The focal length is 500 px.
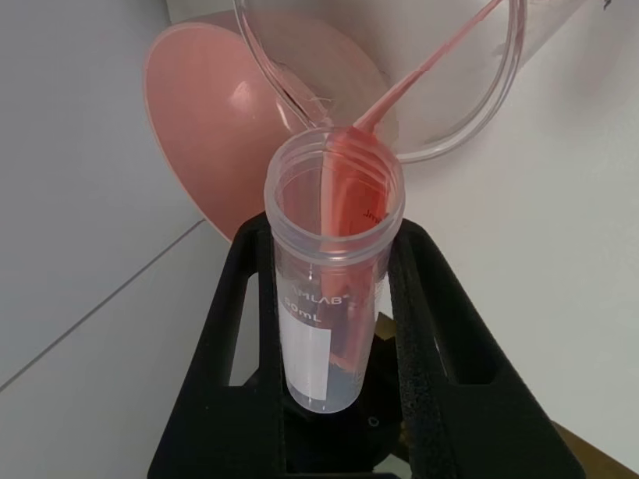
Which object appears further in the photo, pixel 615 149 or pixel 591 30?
pixel 615 149

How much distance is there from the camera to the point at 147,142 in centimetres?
37.3

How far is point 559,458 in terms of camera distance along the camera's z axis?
6.6 centimetres

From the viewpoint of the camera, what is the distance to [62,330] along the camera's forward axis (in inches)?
15.22

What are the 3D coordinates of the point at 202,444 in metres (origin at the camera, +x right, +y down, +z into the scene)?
(-0.016, 0.028, 0.068)

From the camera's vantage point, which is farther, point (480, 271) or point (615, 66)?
point (480, 271)

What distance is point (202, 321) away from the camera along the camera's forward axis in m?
0.573

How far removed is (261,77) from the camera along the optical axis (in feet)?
0.919

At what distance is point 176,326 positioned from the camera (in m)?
0.530

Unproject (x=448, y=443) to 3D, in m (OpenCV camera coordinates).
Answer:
(0.017, 0.028, 0.069)

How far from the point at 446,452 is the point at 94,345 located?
0.426 m

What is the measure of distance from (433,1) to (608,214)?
0.398ft

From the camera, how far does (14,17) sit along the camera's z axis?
0.253 m

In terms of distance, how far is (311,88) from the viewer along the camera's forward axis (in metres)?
0.164

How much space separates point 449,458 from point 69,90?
31.2 cm

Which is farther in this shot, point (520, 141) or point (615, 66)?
point (520, 141)

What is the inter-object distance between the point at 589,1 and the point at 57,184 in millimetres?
306

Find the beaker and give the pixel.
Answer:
(421, 65)
